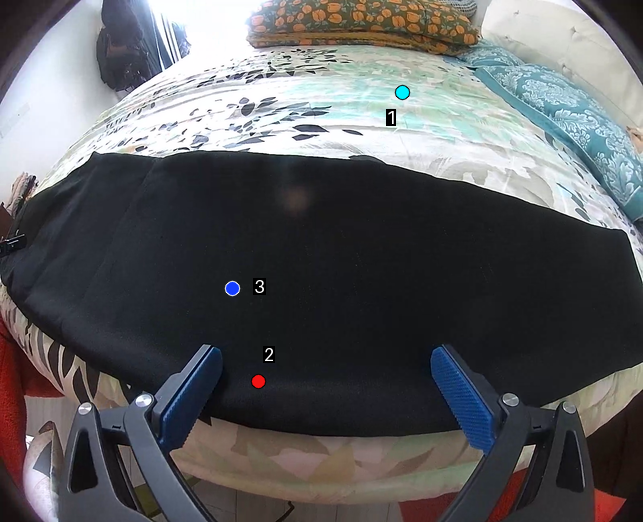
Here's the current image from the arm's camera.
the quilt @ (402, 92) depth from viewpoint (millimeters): 313
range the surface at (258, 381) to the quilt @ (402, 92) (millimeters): 439
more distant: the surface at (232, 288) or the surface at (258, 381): surface at (232, 288)
